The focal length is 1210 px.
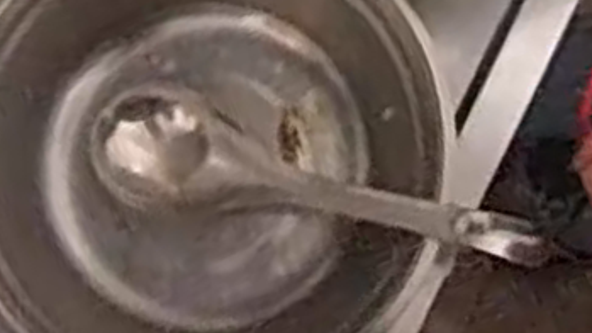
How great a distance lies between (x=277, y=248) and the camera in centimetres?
60.8

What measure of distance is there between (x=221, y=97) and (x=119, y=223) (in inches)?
3.17

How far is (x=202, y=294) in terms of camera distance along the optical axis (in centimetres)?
60.3

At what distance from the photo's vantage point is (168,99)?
0.588 m

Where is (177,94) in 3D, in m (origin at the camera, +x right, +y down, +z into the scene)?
(-0.058, -0.035, 0.591)

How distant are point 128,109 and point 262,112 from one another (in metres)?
0.068

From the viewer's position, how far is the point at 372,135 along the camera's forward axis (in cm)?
60.3

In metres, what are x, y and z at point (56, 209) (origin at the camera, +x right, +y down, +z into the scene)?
(-0.117, 0.021, 0.592)

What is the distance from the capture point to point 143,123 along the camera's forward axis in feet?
1.909

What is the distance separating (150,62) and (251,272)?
11.9 cm

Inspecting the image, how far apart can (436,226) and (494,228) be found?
0.083 feet

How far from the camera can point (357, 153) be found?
1.956ft

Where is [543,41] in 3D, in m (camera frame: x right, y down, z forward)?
(0.125, -0.063, 0.604)

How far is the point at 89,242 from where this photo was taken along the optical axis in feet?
1.947

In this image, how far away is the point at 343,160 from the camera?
0.605 metres

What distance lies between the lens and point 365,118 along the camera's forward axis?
0.598 metres
